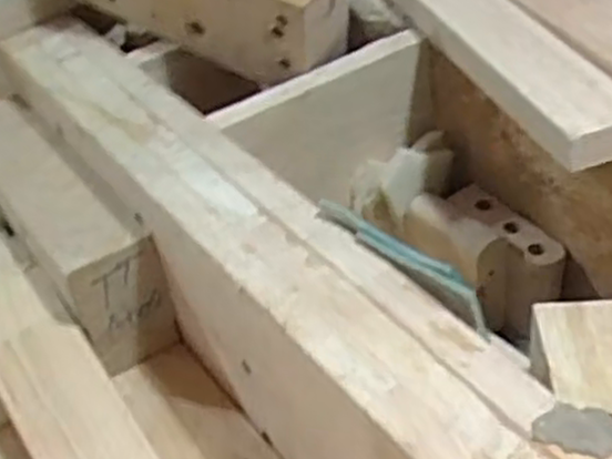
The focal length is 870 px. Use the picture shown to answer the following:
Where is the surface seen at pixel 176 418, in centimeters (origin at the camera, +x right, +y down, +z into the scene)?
(-6.9, 10.1, 46.6)

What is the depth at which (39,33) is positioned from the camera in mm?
596

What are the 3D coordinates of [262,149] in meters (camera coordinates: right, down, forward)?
(-0.025, -0.045, 0.486)

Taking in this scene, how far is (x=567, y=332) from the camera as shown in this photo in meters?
0.41

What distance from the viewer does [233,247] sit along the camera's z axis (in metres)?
0.39

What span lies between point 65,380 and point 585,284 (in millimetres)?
294

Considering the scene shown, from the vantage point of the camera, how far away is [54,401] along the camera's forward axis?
433mm

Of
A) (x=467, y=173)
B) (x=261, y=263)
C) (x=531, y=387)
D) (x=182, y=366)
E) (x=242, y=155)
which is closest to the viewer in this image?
(x=531, y=387)

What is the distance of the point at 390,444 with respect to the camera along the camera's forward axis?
0.986 feet

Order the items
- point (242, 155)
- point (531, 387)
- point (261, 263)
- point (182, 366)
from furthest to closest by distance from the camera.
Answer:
point (182, 366), point (242, 155), point (261, 263), point (531, 387)

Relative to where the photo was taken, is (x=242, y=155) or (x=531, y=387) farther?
(x=242, y=155)

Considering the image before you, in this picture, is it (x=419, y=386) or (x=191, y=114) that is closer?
(x=419, y=386)

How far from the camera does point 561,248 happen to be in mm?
496

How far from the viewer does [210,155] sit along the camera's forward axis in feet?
1.50

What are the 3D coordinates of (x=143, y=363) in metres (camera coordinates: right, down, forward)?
(-0.093, 0.077, 0.499)

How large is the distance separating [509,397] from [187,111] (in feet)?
0.87

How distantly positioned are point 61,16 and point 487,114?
0.31 meters

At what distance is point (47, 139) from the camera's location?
0.56m

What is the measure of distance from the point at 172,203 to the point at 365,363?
14.4 centimetres

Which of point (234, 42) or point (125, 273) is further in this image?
point (234, 42)

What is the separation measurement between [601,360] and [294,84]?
0.23 m

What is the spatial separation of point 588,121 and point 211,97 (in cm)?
26.8

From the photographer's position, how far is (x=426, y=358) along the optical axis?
0.32 metres
